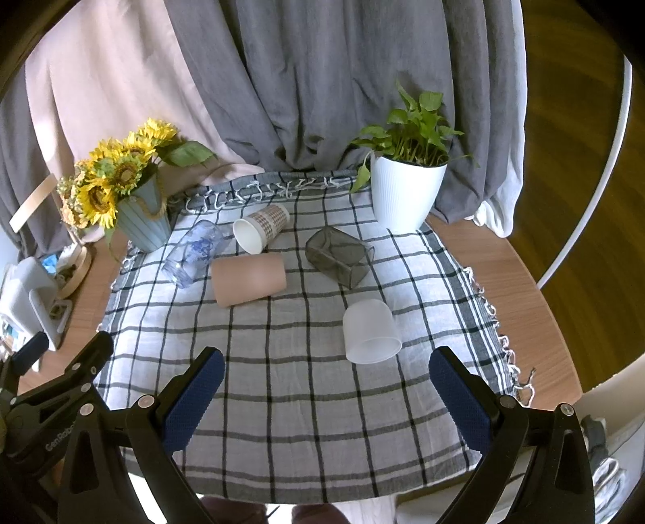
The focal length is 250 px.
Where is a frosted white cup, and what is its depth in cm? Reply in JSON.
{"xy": [373, 339], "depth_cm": 27.1}
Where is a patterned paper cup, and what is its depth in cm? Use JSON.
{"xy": [256, 230], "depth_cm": 39.8}
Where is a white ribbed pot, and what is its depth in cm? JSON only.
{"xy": [404, 190], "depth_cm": 38.8}
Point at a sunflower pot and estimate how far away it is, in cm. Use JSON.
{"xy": [142, 217], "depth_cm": 39.1}
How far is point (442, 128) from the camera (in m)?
0.351
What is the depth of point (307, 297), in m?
0.382
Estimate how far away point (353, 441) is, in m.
0.245
